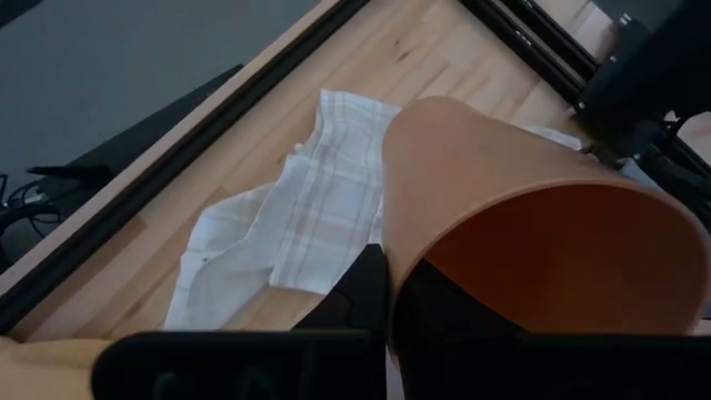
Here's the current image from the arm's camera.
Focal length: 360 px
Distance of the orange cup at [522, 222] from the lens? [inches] It's roughly 5.8 in from the lens.
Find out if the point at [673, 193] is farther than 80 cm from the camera Nope
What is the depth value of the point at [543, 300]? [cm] About 12.8 cm from the camera.
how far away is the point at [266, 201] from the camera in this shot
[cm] Estimated at 32.3 cm.
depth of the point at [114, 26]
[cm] 125.8 cm from the camera.
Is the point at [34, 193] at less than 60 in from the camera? Yep
